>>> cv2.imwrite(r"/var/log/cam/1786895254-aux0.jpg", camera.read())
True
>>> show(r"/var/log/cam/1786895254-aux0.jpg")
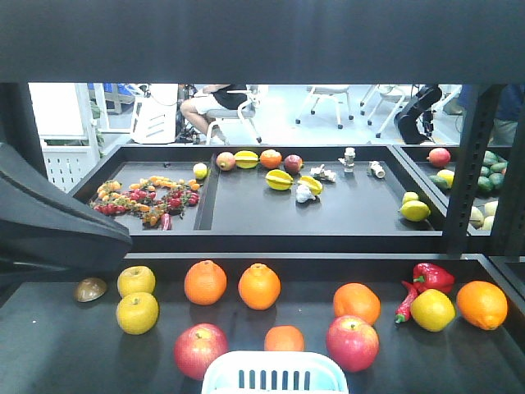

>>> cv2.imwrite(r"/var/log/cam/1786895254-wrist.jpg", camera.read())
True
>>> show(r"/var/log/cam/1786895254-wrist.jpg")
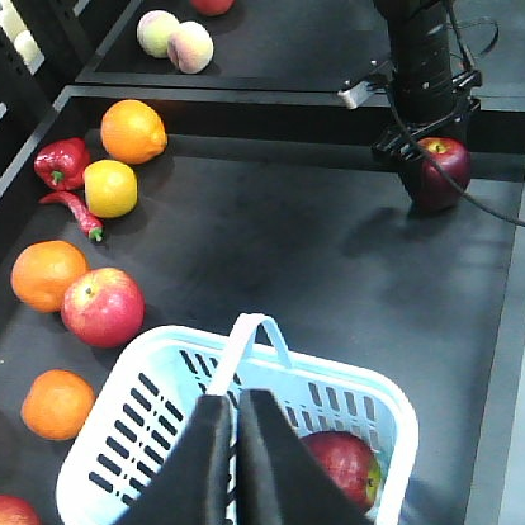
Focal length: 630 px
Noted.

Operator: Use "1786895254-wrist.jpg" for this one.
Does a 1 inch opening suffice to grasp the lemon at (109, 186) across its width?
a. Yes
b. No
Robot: b.
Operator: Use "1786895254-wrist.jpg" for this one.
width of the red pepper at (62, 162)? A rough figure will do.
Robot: 3 inches
